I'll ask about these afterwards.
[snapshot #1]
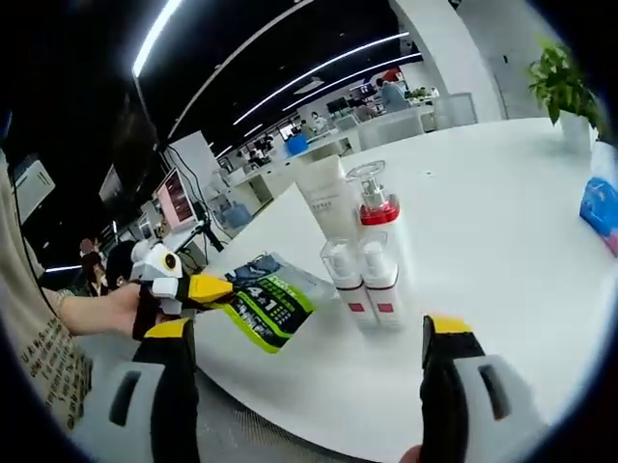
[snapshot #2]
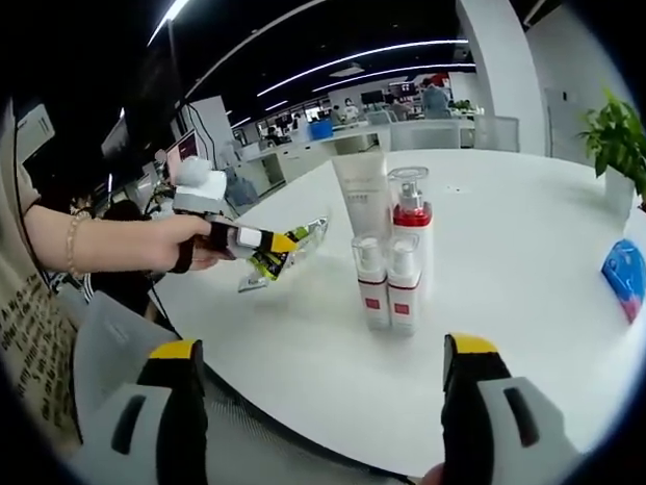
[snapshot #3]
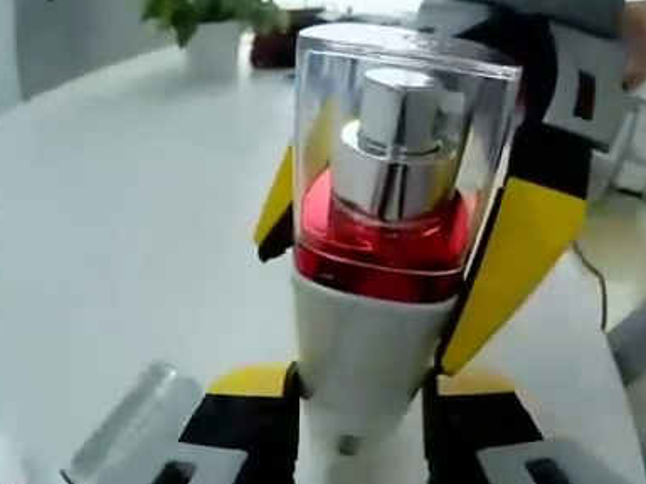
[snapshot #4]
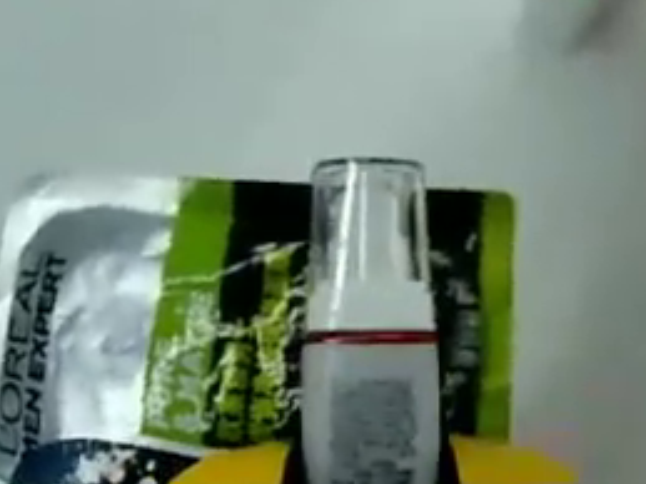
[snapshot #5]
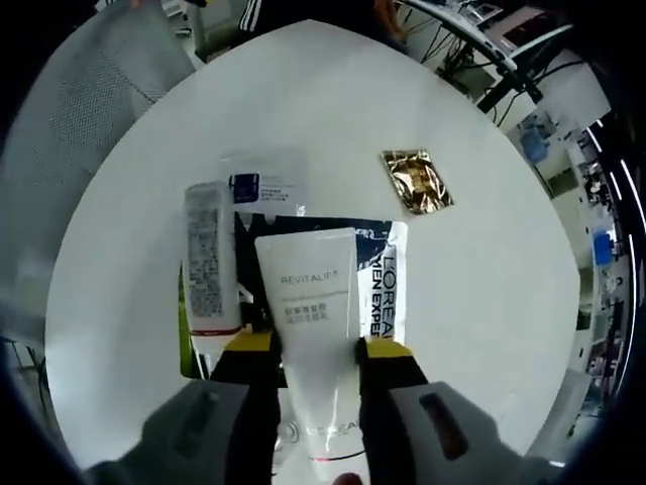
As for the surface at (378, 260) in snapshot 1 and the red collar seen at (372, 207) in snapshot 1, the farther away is the red collar seen at (372, 207) in snapshot 1.
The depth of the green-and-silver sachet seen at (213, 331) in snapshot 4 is 5 inches.
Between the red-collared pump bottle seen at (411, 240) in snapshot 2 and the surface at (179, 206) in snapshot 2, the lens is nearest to the red-collared pump bottle seen at (411, 240) in snapshot 2.
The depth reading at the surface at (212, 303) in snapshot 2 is 15 inches.
